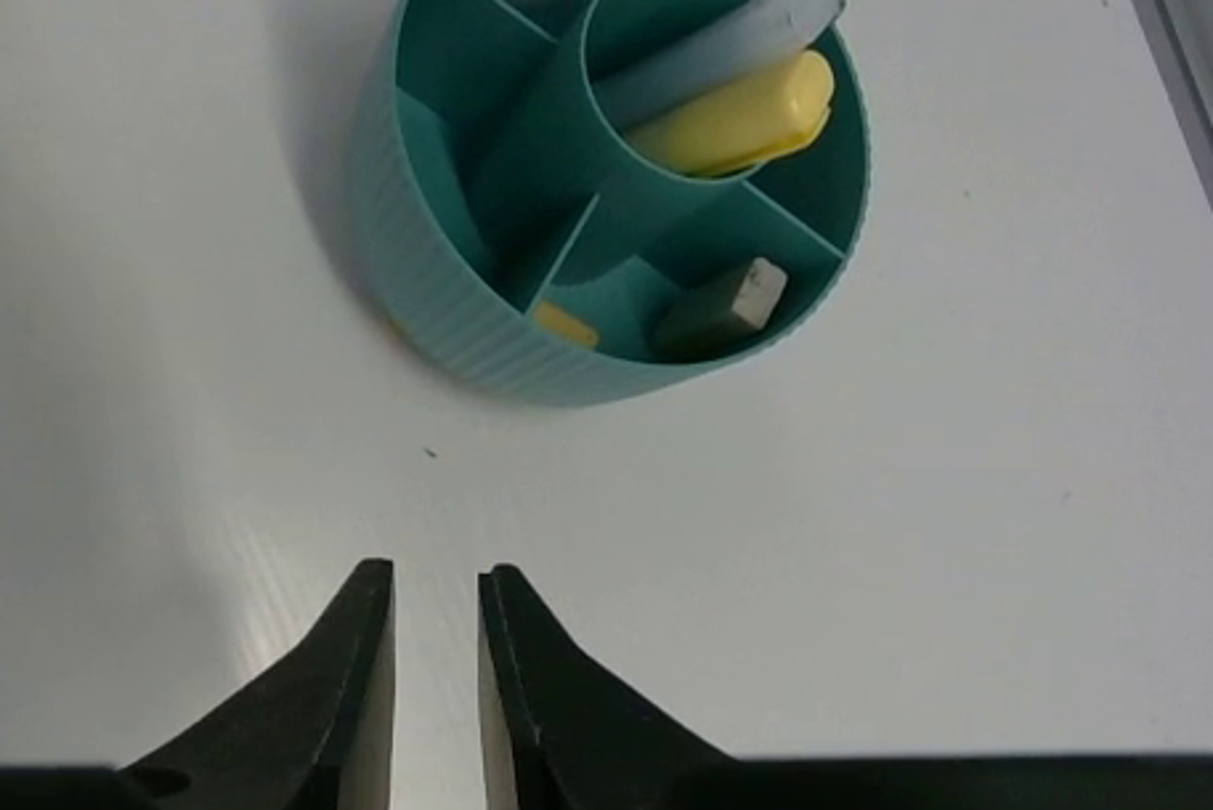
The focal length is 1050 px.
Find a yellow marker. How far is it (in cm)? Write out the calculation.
Position in the image: (768, 112)
Opposite edges: (722, 88), (753, 164)
Apparent span = sqrt((753 - 722)**2 + (164 - 88)**2) = 82 px
Physical span ~ 2.1 cm
Depth = focal length * physical span / apparent span = 1050 * 2.1 / 82 = 26.9 cm
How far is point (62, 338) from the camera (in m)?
0.323
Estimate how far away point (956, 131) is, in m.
0.446
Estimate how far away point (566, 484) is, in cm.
36.8
